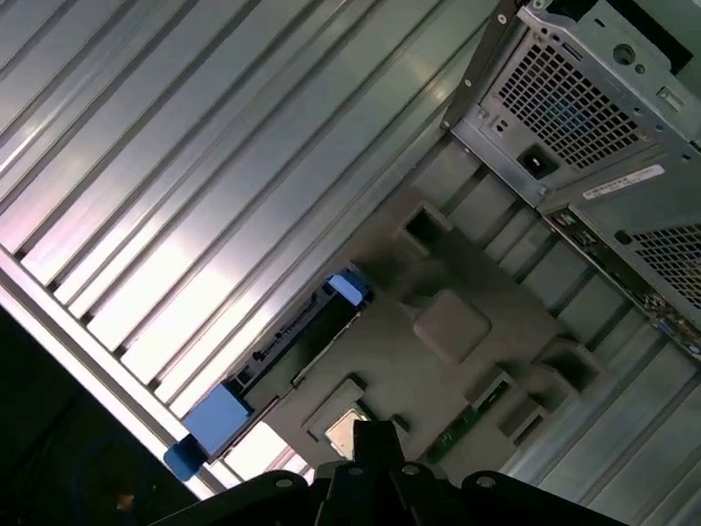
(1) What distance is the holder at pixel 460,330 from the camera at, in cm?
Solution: 20.4
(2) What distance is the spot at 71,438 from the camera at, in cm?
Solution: 118.3
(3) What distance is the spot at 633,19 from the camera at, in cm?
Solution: 18.4
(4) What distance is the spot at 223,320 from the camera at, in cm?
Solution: 35.6
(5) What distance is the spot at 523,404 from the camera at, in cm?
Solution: 33.4
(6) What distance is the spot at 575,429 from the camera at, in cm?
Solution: 34.5
